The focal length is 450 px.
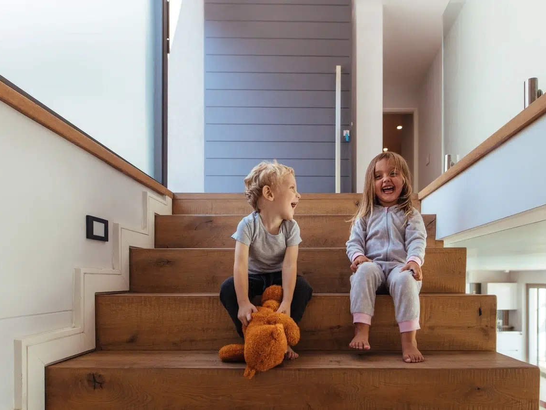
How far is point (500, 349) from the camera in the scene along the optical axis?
7.08m

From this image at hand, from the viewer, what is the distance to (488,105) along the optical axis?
84.1 inches

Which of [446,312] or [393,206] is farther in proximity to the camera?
[393,206]

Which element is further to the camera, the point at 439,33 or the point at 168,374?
the point at 439,33

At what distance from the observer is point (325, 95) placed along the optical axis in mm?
3823

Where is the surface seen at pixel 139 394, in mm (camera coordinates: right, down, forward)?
(-343, 486, 1147)

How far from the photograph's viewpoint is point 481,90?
2.36 metres

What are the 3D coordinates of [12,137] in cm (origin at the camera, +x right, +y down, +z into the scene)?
(-62, -16, 106)

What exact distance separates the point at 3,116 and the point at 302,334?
102 cm

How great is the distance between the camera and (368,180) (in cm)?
175

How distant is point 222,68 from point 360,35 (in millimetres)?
1170

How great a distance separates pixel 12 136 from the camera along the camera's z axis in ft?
3.49

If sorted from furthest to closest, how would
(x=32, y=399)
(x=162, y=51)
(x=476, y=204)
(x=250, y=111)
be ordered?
(x=250, y=111) → (x=162, y=51) → (x=476, y=204) → (x=32, y=399)

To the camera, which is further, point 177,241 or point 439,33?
point 439,33

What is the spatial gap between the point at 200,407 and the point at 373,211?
3.08 feet

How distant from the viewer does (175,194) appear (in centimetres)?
237

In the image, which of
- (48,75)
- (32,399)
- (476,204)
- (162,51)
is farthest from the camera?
(162,51)

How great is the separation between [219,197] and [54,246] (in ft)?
3.91

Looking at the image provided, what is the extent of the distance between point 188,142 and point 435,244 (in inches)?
93.6

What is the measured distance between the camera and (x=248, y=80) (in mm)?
3824

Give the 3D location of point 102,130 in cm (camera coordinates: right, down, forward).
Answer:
(-65, -28, 169)

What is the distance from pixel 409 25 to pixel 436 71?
886 millimetres

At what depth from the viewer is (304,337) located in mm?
1404
